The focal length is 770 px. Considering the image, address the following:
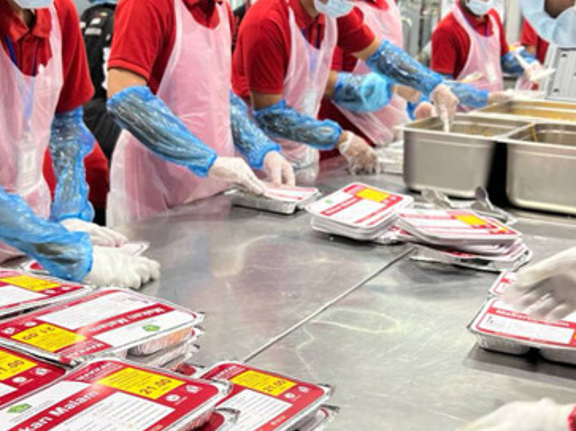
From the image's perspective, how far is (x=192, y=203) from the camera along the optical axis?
99.9 inches

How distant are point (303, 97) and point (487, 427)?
2.32 meters

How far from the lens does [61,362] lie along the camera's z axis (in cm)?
111

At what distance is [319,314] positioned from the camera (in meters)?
1.66

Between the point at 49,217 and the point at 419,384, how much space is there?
127cm

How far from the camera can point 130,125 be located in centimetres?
240

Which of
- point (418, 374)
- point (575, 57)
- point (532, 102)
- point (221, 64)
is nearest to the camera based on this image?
point (418, 374)

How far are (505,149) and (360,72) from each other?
190 cm

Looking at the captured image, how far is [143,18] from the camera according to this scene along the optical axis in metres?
2.45

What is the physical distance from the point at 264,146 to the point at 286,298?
42.8 inches

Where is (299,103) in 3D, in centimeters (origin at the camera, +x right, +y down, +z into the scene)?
(5, -47, 324)

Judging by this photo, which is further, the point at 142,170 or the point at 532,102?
the point at 532,102

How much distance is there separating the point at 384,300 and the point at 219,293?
371mm

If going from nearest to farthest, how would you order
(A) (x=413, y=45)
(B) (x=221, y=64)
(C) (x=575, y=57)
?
(B) (x=221, y=64) < (C) (x=575, y=57) < (A) (x=413, y=45)

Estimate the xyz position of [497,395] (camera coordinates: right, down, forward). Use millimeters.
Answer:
(356, 306, 1344)

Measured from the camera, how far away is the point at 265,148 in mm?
2735

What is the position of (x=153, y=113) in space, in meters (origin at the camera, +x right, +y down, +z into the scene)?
(-0.42, -0.32, 2.36)

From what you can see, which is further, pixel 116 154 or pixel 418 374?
pixel 116 154

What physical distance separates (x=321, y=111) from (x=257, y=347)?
2.56 m

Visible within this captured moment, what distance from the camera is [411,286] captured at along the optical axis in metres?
1.84

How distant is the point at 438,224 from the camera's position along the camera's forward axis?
79.4 inches

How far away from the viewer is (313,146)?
9.88 ft

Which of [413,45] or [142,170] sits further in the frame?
[413,45]
